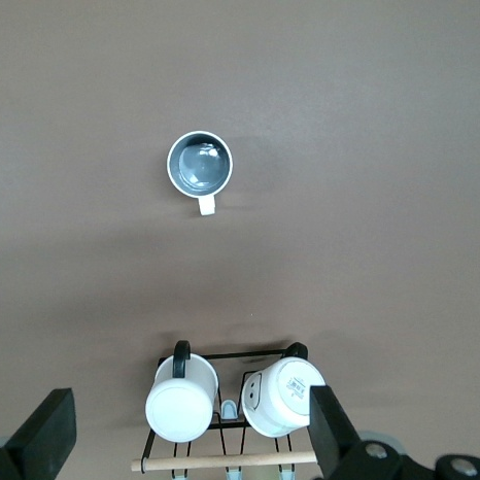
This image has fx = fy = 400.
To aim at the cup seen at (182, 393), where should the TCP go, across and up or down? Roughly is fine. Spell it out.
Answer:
One inch to the left; six inches down
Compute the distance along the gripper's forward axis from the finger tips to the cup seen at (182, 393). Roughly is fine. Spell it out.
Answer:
Twelve inches
